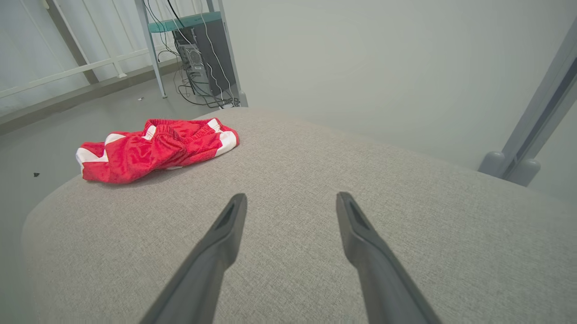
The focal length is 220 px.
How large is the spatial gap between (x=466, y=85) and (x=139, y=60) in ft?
8.822

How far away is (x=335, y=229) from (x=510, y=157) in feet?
1.953

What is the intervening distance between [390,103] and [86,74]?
250.1cm

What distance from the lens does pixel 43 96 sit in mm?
1687

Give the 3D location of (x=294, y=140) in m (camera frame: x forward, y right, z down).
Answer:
(0.413, 0.012, -0.039)

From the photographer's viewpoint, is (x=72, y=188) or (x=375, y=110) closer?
(x=72, y=188)

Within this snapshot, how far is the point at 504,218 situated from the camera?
9.48 inches

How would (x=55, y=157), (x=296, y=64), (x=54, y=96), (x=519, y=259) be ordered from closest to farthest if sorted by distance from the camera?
(x=519, y=259)
(x=296, y=64)
(x=55, y=157)
(x=54, y=96)

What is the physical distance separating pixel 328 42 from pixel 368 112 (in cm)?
24.7

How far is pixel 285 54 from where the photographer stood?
79.4cm

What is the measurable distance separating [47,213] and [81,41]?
7.302 ft

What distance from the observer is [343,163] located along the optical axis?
1.113 ft

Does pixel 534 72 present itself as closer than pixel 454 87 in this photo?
Yes

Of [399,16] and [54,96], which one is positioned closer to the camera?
[399,16]

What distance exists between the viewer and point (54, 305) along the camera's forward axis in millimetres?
212

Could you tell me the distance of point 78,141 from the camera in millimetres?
1390

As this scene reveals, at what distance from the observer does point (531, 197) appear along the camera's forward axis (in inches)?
10.74

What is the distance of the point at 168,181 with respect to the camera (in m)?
0.339

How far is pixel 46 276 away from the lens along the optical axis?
24.0 cm

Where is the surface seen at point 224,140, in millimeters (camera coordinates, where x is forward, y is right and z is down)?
(397, -113, -37)

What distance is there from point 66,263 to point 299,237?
10.88 inches

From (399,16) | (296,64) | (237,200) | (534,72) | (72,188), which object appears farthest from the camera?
(296,64)

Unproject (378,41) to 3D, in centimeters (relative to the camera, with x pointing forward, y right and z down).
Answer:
(58.9, 24.0, -32.1)
